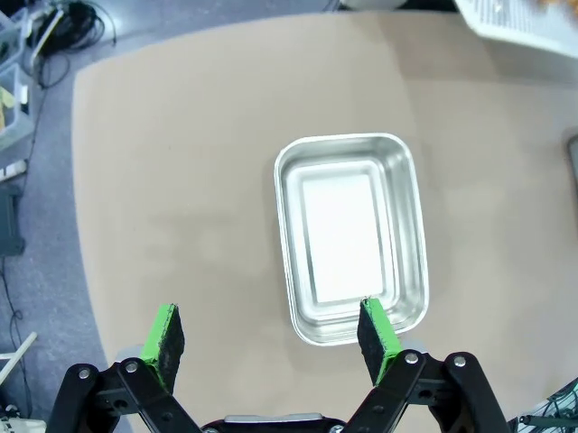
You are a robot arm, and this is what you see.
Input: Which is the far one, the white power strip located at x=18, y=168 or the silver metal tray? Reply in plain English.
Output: Looking at the white power strip located at x=18, y=168 and the silver metal tray, the one further back is the white power strip.
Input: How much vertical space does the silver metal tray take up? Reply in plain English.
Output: In this pose, the height of the silver metal tray is 4.9 centimeters.
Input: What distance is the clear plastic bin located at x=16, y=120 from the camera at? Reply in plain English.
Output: The range from the camera to the clear plastic bin located at x=16, y=120 is 107.7 centimeters.
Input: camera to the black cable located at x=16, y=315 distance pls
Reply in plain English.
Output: The estimated depth of the black cable located at x=16, y=315 from the camera is 119.0 centimeters.
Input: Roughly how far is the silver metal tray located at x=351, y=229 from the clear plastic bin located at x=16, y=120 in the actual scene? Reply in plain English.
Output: distance from the silver metal tray located at x=351, y=229 to the clear plastic bin located at x=16, y=120 is roughly 154.4 centimeters
